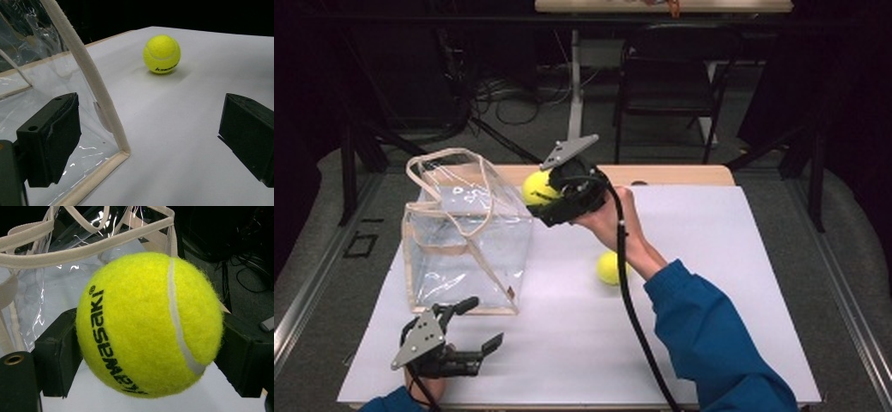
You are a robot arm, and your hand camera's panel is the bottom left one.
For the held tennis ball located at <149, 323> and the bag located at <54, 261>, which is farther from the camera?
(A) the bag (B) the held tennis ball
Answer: A
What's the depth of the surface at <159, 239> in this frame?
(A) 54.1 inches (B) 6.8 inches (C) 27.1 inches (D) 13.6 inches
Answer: D
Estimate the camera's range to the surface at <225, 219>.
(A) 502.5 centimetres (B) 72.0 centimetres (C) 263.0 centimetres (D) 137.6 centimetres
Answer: D
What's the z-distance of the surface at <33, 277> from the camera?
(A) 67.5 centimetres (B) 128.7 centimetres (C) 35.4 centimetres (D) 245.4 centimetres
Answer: C
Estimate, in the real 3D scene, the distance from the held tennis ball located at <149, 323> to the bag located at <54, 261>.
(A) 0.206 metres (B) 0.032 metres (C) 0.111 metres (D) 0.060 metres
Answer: C
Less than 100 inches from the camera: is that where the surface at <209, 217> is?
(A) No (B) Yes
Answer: B
